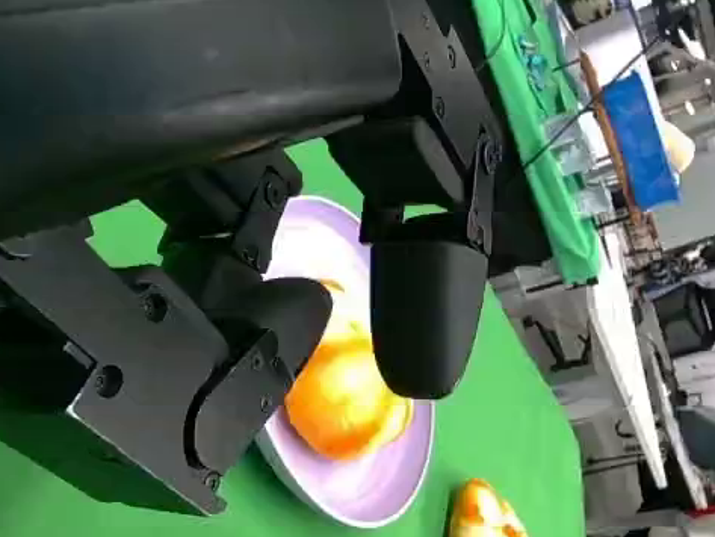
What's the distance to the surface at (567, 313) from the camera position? It's about 3.135 m away.
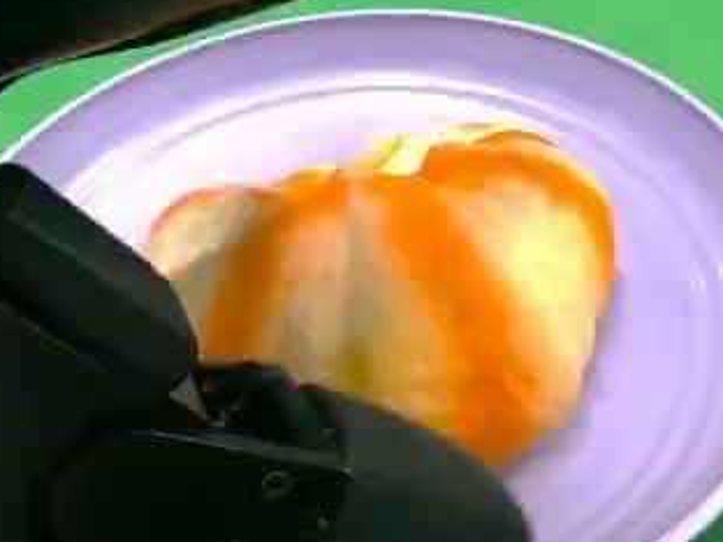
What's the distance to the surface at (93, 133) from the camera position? It's about 0.254 m away.
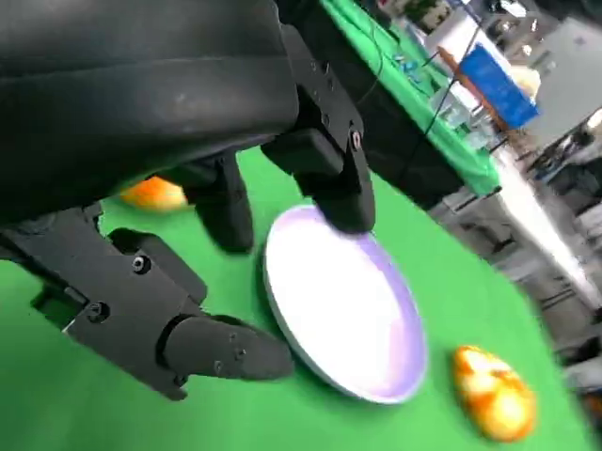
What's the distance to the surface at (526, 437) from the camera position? It's about 0.446 m away.
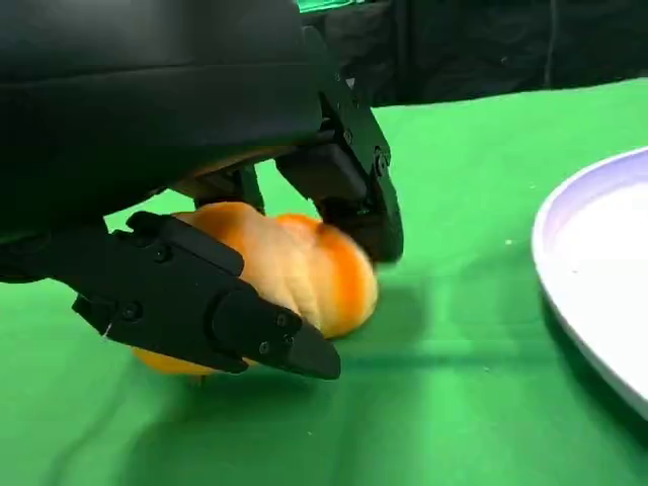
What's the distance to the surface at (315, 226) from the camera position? It's about 0.143 m away.
